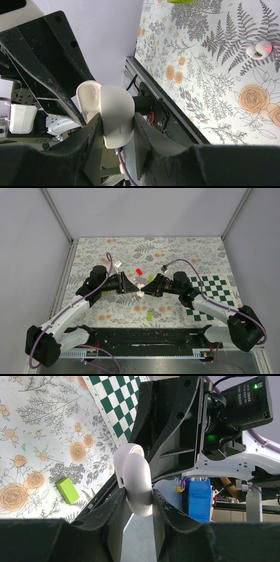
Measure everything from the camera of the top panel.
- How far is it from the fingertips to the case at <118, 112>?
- 2.7 cm
